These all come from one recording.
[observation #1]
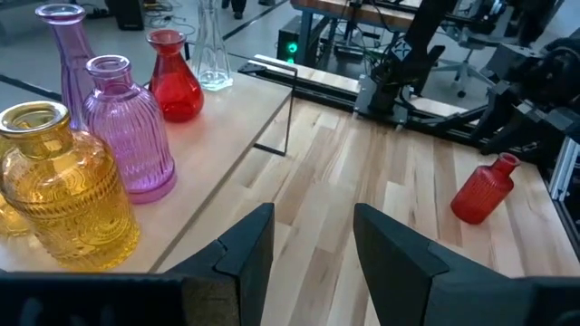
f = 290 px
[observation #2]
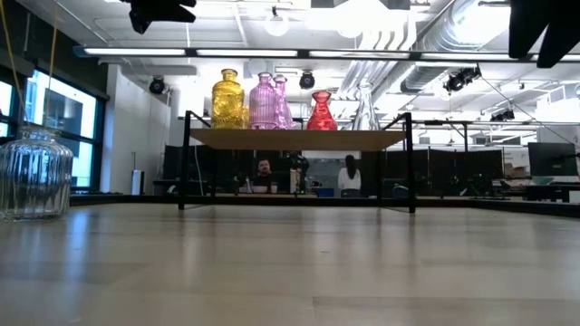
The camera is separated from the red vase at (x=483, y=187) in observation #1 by 46.7 cm.
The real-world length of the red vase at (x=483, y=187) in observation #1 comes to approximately 13.1 cm.
